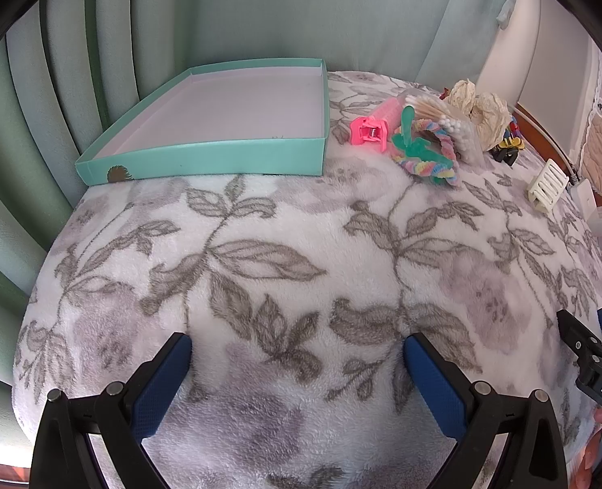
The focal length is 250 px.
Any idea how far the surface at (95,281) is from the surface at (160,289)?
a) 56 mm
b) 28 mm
a
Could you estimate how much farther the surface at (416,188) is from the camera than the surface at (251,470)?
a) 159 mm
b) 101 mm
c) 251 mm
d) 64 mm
b
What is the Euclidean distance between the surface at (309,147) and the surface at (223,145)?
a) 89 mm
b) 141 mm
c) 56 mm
c
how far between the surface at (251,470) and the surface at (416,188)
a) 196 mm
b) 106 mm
a
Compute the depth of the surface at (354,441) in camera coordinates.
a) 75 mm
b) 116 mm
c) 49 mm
a
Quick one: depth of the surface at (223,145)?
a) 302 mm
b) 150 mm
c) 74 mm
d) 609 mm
b
